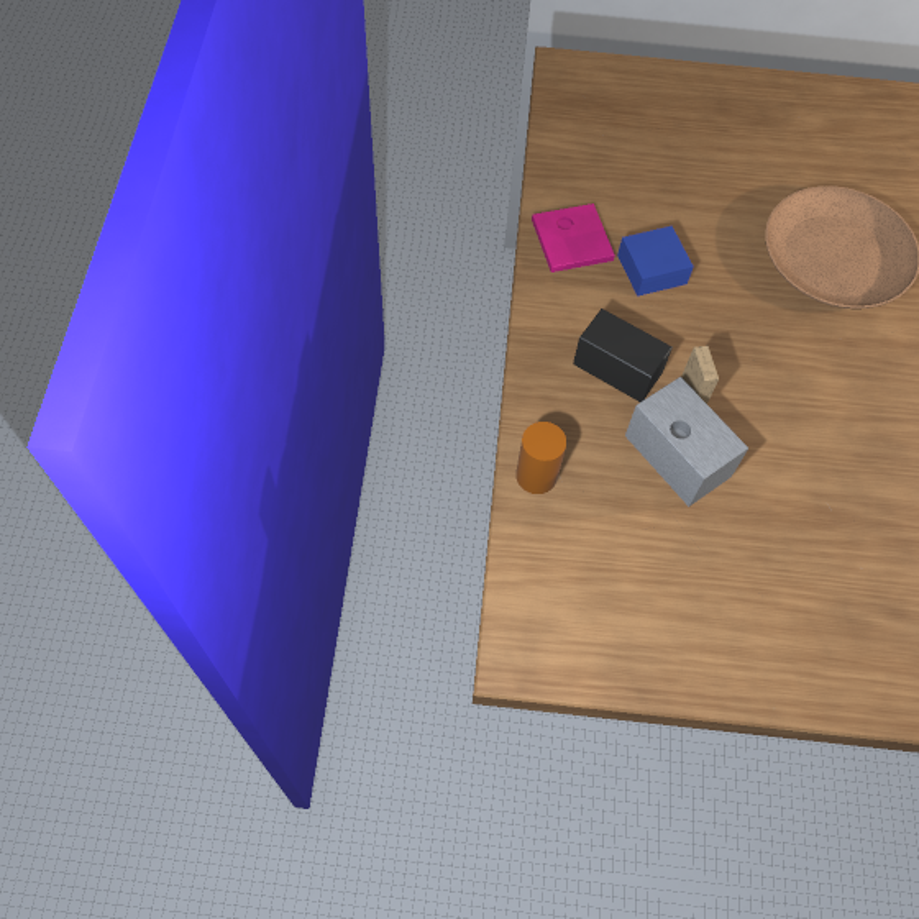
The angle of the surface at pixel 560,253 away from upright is 90°.
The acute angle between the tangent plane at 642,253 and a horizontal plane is 1°.
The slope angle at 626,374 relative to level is 89°.
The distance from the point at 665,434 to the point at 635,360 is 0.08 meters.
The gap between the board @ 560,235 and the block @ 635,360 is 0.08 meters.
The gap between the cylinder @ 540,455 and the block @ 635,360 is 0.10 meters.
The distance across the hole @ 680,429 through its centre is 0.02 meters.
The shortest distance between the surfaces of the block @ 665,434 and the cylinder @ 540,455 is 0.07 meters.
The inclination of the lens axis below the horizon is 62°.
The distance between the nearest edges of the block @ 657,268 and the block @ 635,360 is 0.06 meters.
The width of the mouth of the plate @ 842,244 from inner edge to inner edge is 0.15 meters.
